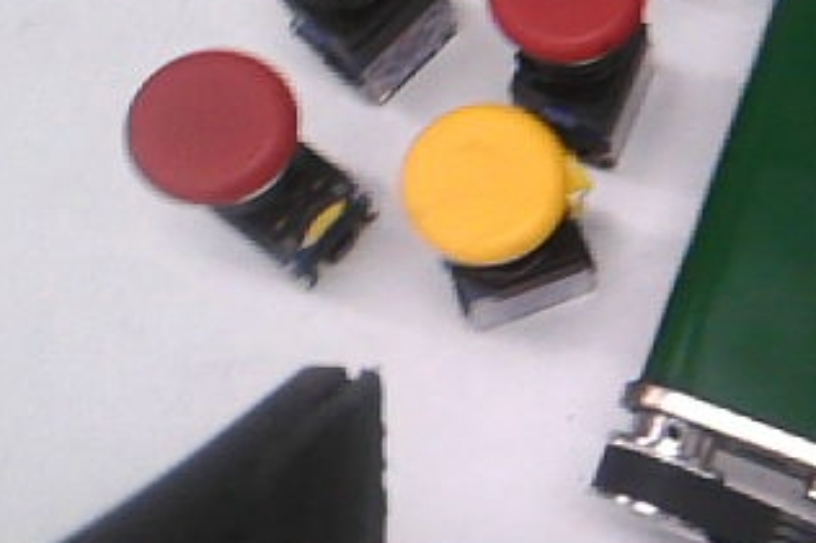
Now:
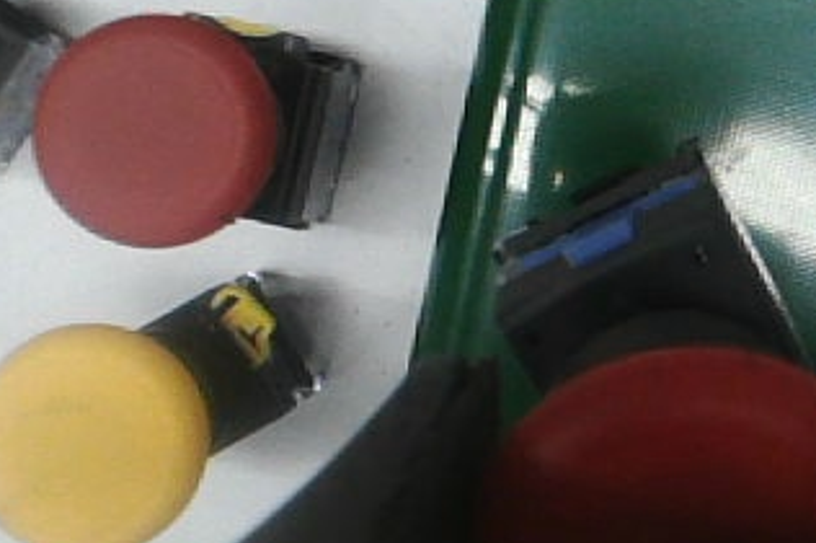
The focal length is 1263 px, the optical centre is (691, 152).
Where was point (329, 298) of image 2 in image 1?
[605, 229]
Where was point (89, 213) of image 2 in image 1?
[517, 27]
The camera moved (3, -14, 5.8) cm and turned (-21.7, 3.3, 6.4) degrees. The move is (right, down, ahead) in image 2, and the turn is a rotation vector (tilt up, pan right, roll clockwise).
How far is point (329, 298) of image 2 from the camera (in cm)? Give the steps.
In image 1: (605, 229)
Lens distortion: small
Corrected for the turn = (605, 229) rotated by (21.7, -3.3, -6.4) degrees = (506, -249)
Parallax in y = -249 - 298 = -547 px
Pixels from centre = -249 - 152 = -401 px
Depth = (focal length * move down - pixels from centre * move ahead) / parallax = (1263 * (-14) - (-401) * 5.8) / (-547) = (-17682 - (-2325.8)) / (-547) = -15356.2 / (-547) = 28.1 cm
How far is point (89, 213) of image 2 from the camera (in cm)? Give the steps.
In image 1: (517, 27)
Lens distortion: small
Corrected for the turn = (517, 27) rotated by (21.7, -3.3, -6.4) degrees = (373, -476)
Parallax in y = -476 - 213 = -689 px
Pixels from centre = -476 - 152 = -628 px
Depth = (focal length * move down - pixels from centre * move ahead) / parallax = (1263 * (-14) - (-628) * 5.8) / (-689) = (-17682 - (-3642.4)) / (-689) = -14039.6 / (-689) = 20.4 cm
